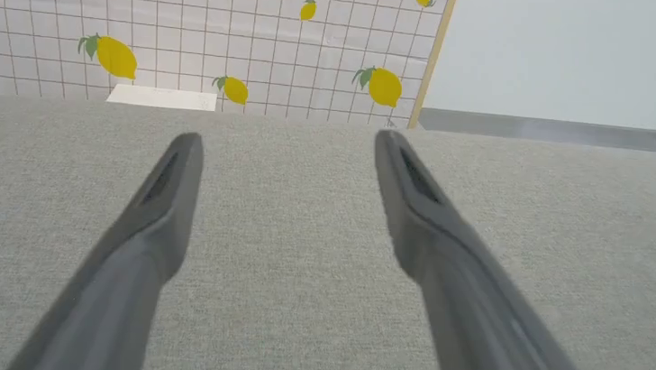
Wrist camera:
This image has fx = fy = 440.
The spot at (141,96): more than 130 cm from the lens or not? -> No
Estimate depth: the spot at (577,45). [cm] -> 124 cm
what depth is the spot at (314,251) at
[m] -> 0.31 m
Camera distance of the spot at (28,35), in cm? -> 81 cm
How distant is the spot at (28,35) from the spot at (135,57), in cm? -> 22 cm
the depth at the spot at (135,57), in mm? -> 875 mm
